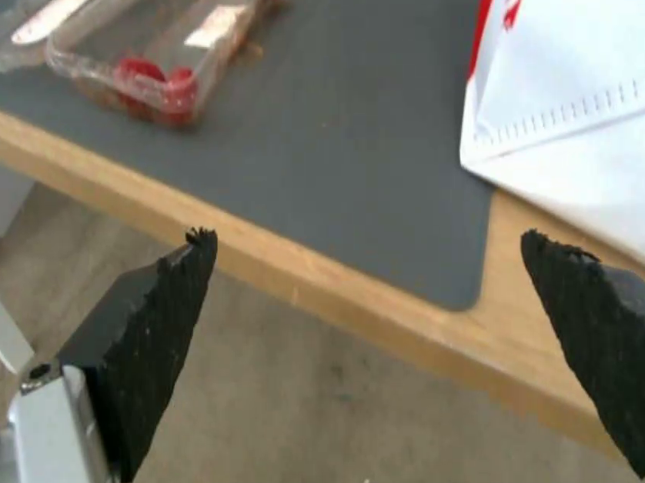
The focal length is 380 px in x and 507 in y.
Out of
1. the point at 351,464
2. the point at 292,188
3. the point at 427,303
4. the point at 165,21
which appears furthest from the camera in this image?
the point at 351,464

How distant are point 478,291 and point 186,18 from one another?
27.6cm

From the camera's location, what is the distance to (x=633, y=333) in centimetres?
7.8

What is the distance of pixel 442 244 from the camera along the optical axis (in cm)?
20.9

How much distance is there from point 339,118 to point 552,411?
0.18 metres

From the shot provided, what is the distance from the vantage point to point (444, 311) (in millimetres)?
188

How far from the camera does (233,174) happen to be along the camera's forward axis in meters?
0.23

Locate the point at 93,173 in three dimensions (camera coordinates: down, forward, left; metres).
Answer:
(-0.031, 0.229, 0.137)

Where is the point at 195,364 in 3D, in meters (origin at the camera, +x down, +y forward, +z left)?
(0.245, 0.996, 0.335)

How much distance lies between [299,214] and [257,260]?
32 millimetres

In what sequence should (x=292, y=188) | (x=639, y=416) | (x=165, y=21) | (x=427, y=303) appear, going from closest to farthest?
1. (x=639, y=416)
2. (x=427, y=303)
3. (x=292, y=188)
4. (x=165, y=21)

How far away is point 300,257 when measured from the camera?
20.2 centimetres

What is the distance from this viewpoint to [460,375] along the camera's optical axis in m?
0.18

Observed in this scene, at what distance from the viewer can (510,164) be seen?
0.22m

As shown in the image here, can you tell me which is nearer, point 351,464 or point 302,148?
point 302,148

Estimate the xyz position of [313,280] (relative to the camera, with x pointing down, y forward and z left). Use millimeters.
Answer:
(15, 195, 5)

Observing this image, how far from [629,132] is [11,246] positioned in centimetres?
146.0

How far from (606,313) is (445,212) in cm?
13.9

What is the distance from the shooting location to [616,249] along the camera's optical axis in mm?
199

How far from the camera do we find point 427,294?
19.2 cm

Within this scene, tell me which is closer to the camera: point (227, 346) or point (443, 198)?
point (443, 198)

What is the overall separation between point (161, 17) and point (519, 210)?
0.29m

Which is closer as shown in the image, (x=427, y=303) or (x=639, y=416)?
(x=639, y=416)
